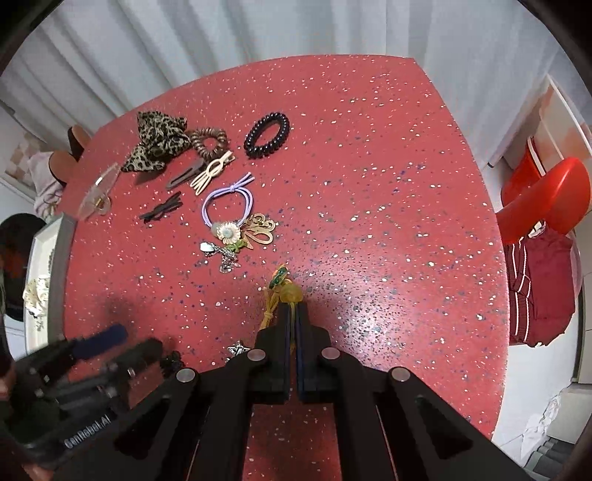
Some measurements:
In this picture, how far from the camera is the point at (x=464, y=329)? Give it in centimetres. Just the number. 13.1
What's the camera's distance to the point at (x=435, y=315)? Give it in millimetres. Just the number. 140
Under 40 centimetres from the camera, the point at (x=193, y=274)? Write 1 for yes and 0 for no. 1
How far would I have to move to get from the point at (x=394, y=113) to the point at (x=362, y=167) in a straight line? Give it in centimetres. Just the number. 10.2
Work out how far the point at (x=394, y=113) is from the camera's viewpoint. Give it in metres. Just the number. 0.205
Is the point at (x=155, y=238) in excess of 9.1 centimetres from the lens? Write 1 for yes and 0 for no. 1
